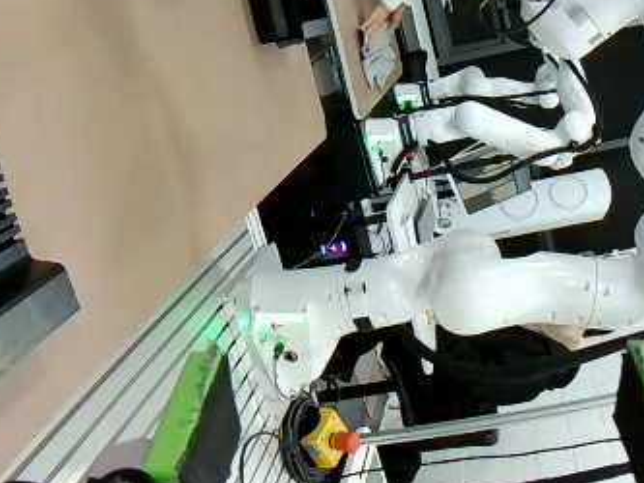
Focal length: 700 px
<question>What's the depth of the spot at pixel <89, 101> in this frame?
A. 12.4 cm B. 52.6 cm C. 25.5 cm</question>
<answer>B</answer>
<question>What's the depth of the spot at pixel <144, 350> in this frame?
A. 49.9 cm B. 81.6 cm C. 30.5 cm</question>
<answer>B</answer>
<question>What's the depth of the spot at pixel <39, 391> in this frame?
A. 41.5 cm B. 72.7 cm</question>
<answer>A</answer>
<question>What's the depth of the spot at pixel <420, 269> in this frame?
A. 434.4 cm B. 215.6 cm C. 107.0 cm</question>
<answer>C</answer>
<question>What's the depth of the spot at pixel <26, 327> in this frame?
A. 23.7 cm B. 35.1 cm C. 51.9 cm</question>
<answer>B</answer>
